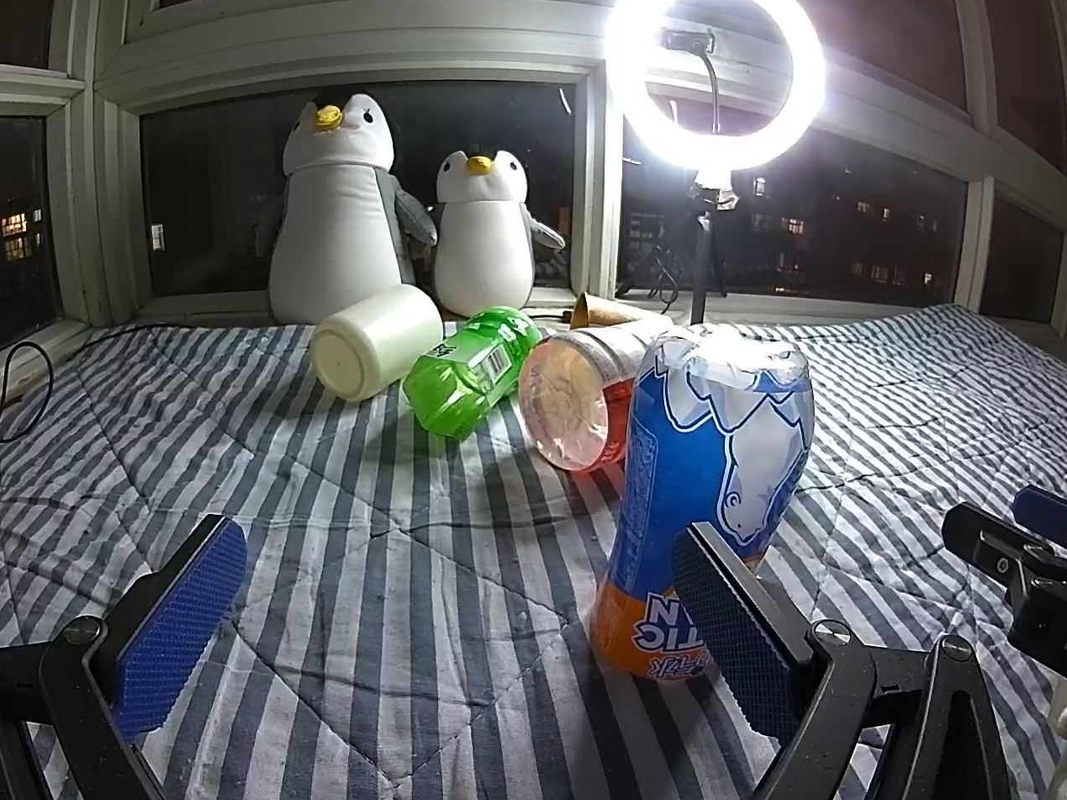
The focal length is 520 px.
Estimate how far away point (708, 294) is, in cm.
72.3
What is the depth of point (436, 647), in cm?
18.8
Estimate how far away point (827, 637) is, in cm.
6.1
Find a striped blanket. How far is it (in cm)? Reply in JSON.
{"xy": [403, 680], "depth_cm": 17.1}
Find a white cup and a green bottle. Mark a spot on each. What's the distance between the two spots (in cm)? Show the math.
White cup: pixel (365, 346), depth ≈ 38.2 cm
Green bottle: pixel (454, 384), depth ≈ 33.6 cm
Gap across the image ≈ 7.2 cm
Depth gap = 38.2 - 33.6 = 4.6 cm
Total distance = √(gap across the image² + depth gap²) = √(7.2² + 4.6²) = 8.5 cm
